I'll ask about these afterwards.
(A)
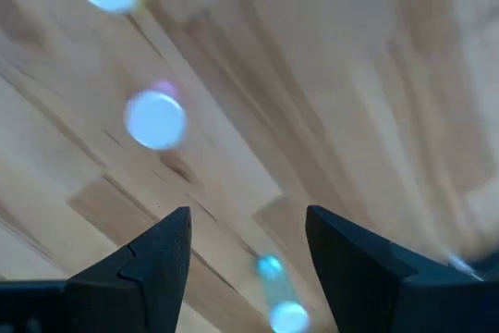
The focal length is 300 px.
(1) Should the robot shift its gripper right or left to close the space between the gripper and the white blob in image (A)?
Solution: Left
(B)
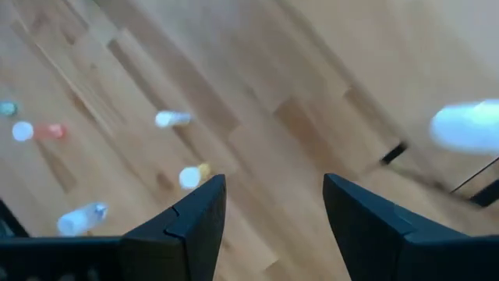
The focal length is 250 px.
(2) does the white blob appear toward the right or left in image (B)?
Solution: Right
